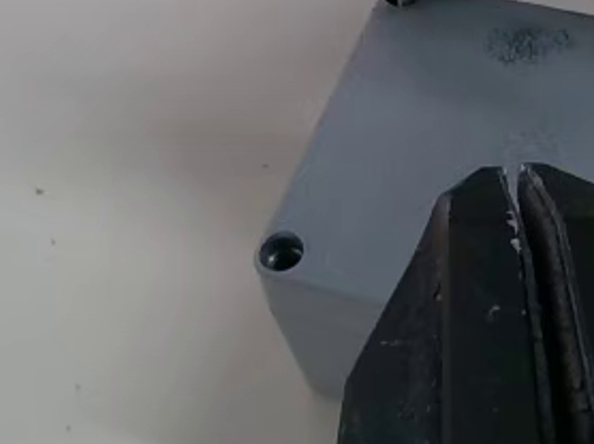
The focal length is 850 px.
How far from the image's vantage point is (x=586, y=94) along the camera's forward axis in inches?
5.82

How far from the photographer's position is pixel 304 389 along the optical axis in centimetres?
19.9

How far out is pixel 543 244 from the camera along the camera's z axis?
0.245 ft

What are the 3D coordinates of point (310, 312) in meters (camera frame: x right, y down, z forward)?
(0.003, 0.016, 0.158)

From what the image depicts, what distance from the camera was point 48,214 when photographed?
0.241 metres

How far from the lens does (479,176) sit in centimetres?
8.7

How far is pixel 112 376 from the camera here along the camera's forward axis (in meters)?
0.210

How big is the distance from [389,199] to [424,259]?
76mm

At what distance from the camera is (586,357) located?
62mm

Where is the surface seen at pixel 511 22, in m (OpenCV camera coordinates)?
(0.043, -0.040, 0.164)

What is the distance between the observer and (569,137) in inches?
5.68

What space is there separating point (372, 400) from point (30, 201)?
19.6 centimetres

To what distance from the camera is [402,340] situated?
7.0cm

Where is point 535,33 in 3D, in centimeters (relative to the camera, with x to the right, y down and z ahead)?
(4.6, -3.7, 15.7)

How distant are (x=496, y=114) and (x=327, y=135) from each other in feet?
0.112
